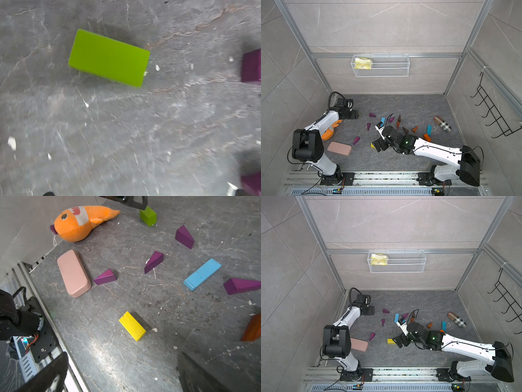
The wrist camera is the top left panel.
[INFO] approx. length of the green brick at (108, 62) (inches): 2.3
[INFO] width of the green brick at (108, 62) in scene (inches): 1.1
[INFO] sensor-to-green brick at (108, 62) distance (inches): 6.5
